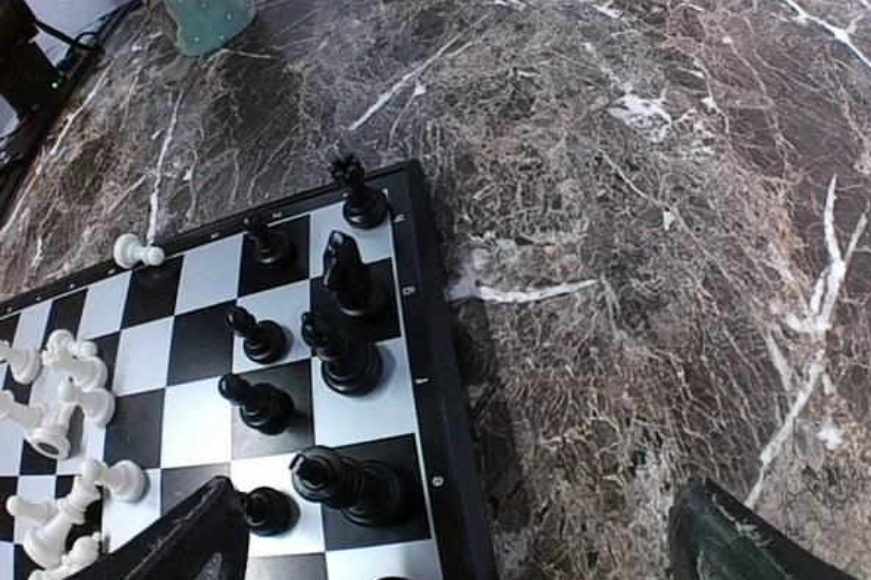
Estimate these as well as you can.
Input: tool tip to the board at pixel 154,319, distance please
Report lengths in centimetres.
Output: 15.7
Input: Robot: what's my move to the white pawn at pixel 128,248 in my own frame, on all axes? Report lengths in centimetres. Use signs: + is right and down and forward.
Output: (-14.9, -0.7, 11.5)
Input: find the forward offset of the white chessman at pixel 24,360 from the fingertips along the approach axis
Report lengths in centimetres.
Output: 7.6
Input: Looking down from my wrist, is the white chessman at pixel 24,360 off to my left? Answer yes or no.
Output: yes
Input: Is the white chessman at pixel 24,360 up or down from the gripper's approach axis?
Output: down
